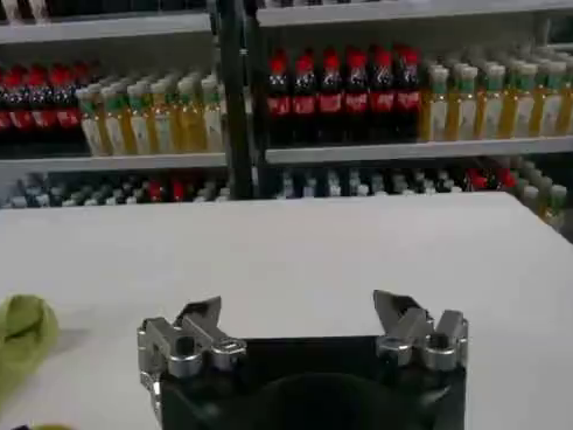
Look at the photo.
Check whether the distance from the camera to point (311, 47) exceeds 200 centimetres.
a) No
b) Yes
a
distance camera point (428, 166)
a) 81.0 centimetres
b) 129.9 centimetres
b
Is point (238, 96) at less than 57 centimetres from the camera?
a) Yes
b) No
b
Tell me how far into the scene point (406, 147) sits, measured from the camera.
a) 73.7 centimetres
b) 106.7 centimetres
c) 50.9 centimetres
b
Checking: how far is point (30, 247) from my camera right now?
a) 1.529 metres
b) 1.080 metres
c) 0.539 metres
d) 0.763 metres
c
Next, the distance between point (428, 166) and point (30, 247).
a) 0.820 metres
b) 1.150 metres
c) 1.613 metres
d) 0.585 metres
b
